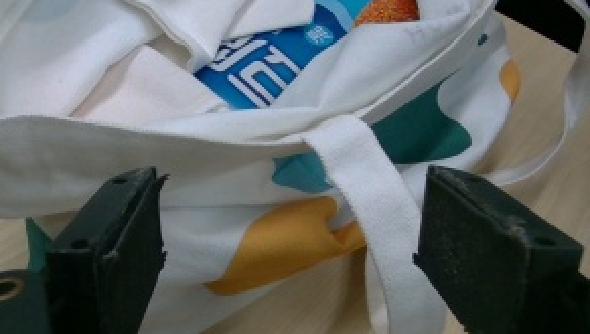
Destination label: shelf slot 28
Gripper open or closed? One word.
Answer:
Open
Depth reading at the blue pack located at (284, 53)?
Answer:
242 mm
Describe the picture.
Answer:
A white fabric bag with teal, green and mustard shapes holds a blue packet and some pale cloth, with two dark gripper jaws in front.
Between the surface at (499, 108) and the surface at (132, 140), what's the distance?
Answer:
215 mm
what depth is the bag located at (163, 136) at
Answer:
133 mm
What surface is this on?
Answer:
It's on a light, wood-look surface.
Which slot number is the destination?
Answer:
Slot 28
